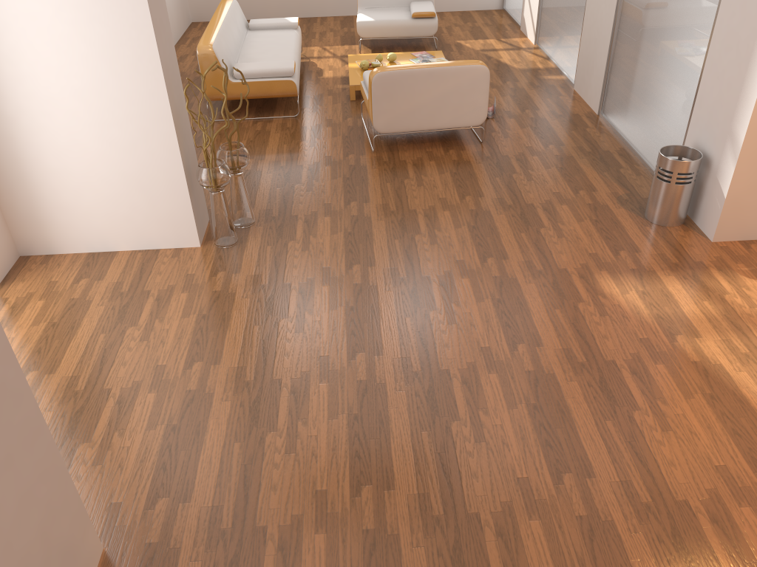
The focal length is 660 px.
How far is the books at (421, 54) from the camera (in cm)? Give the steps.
Edge pixels: (411, 54), (431, 54)
Actual span ≈ 20.3 cm
Span in the image = 431 - 411 = 20 px
Depth = focal length * actual span / span in the image = 660 * 20.3 / 20 = 669.9 cm
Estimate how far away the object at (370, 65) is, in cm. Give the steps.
Edge pixels: (359, 67), (380, 61)
Actual span ≈ 22.1 cm
Span in the image = sqrt((380 - 359)^2 + (67 - 61)^2) = 22 px
Depth = focal length * actual span / span in the image = 660 * 22.1 / 22 = 663.0 cm
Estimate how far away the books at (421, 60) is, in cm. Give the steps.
Edge pixels: (409, 60), (435, 58)
Actual span ≈ 27.0 cm
Span in the image = sqrt((435 - 409)^2 + (60 - 58)^2) = 26 px
Depth = focal length * actual span / span in the image = 660 * 27.0 / 26 = 685.4 cm
